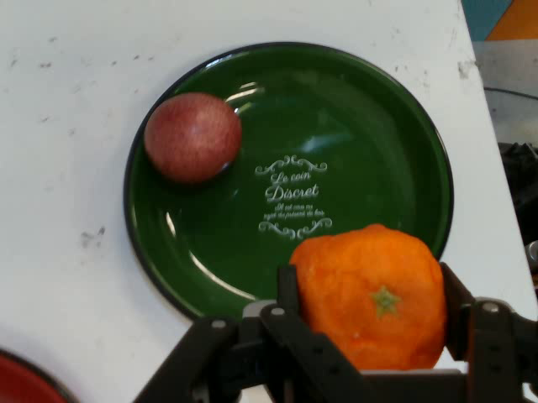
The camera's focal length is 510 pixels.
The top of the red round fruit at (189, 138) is 61 millimeters above the table.
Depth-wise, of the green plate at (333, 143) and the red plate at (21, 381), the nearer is the red plate.
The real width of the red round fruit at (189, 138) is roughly 65 millimeters.
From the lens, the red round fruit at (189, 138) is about 330 millimeters away.
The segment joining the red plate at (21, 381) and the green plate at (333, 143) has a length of 264 millimeters.
